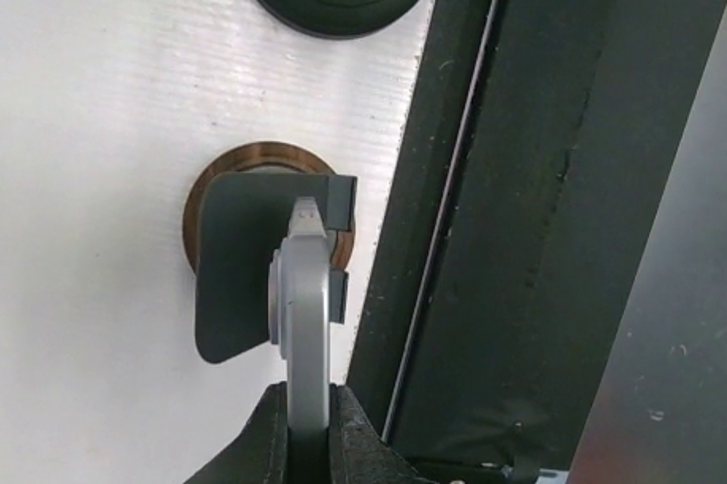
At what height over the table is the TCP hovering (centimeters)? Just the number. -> 20.4
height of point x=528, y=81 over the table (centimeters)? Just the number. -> 0.0
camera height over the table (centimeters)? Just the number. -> 34.2
